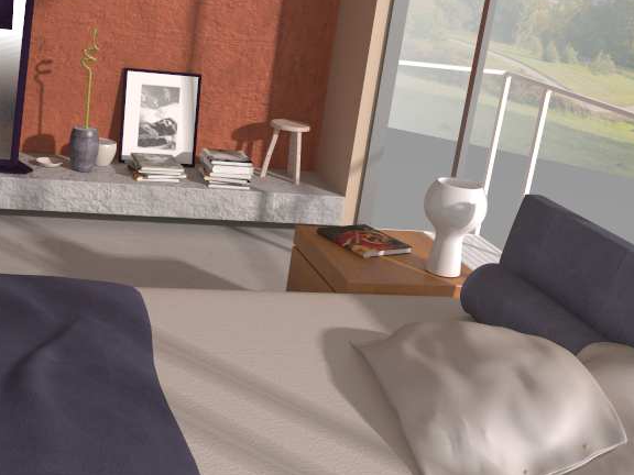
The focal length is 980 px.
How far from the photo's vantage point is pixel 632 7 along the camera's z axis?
816 inches

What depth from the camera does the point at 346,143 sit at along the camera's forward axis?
18.7ft

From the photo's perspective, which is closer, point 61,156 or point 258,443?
point 258,443

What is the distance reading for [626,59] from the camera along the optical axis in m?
21.0

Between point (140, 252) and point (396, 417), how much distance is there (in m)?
2.85

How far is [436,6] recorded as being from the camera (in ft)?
72.7

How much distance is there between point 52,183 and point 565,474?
362 centimetres

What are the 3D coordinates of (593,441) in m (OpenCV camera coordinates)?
(0.60, 0.44, 2.19)

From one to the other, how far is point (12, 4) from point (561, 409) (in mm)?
3750

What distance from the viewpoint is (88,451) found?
79.2 inches

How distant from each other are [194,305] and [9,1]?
2.70 m

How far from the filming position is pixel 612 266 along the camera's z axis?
111 inches

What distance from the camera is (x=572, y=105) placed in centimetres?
2160

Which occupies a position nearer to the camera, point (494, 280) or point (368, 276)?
point (494, 280)

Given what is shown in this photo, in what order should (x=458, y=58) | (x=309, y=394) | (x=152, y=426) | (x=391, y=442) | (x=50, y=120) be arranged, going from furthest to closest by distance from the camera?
(x=458, y=58) > (x=50, y=120) > (x=309, y=394) > (x=391, y=442) > (x=152, y=426)

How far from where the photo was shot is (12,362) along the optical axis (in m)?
2.32

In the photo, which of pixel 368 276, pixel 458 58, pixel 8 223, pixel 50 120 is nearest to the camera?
pixel 368 276

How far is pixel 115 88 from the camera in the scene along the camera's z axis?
564 cm

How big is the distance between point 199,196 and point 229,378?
2991mm

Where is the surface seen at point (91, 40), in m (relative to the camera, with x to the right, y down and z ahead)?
(-1.29, -1.14, 5.51)

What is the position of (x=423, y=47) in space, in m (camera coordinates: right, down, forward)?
(2.41, -4.34, 22.47)

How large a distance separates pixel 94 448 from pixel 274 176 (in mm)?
3972

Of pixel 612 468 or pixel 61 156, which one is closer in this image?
pixel 612 468
